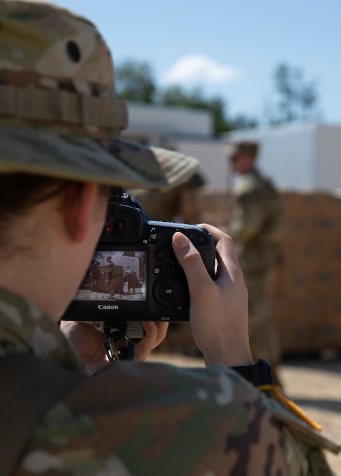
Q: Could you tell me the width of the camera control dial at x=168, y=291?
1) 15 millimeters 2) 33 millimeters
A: 2) 33 millimeters
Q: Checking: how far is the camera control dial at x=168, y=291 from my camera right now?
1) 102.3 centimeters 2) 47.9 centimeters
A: 1) 102.3 centimeters
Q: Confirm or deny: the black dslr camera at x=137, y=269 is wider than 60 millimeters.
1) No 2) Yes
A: 2) Yes
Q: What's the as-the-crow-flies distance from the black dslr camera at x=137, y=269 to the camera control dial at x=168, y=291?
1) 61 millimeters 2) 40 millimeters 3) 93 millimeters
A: 2) 40 millimeters
